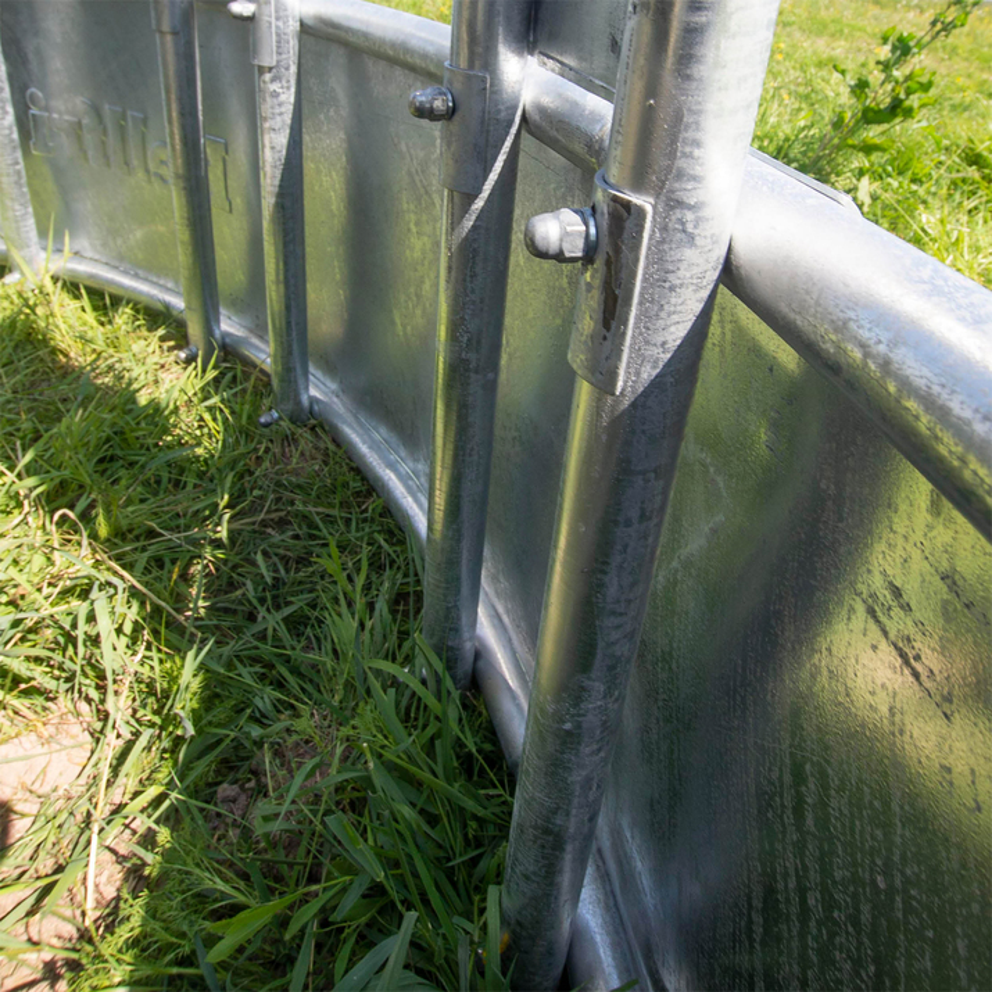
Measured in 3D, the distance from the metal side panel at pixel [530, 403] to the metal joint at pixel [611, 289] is forty-five centimetres.
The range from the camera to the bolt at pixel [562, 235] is seventy-three centimetres.
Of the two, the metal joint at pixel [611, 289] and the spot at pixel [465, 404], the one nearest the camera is the metal joint at pixel [611, 289].
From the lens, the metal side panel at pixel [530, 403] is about one hundred eighteen centimetres away.
